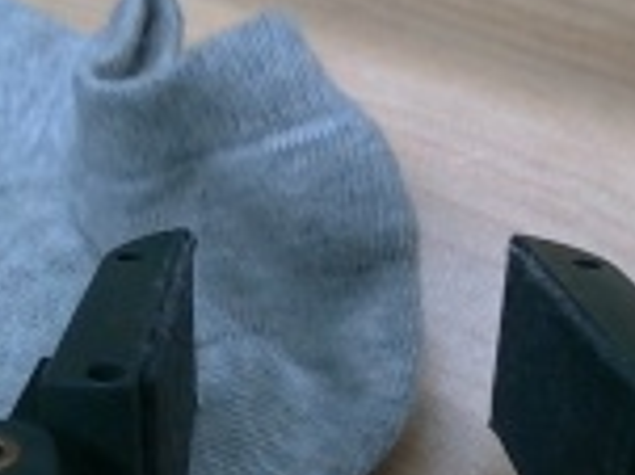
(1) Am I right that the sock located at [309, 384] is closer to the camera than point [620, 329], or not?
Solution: no
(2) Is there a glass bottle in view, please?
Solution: No, there isn't.
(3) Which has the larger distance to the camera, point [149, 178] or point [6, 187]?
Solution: point [6, 187]
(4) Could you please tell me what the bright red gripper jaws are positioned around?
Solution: The jaws are black, around grey fabric.
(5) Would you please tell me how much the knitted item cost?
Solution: I can't tell its price from the photo.
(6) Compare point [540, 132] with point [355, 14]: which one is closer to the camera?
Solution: point [540, 132]
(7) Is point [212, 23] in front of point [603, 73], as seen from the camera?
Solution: no
